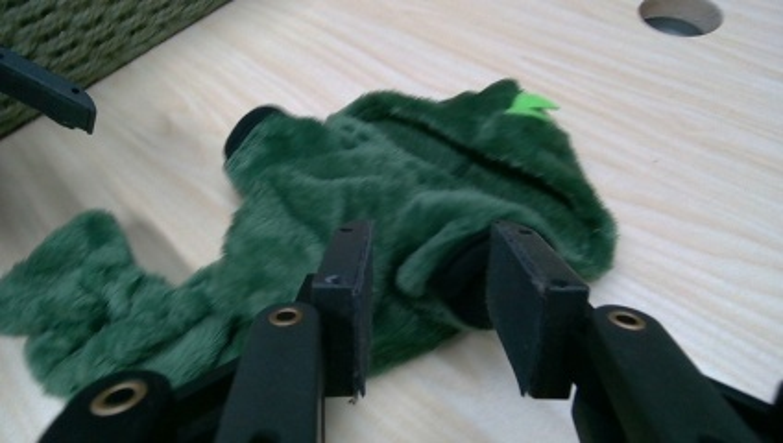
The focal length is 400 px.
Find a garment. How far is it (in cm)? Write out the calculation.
Pixel: (416, 174)
Endpoints: (31, 370), (568, 138)
Size in the image = √((568 - 31)² + (370 - 138)²) = 585 px
Physical size ≈ 25.5 cm
Distance = focal length × physical size / size in the image = 400 × 25.5 / 585 = 17.4 cm
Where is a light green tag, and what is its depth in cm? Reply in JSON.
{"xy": [530, 104], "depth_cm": 19.6}
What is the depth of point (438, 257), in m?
0.14
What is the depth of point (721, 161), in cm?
20.5
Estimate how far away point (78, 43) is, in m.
0.28
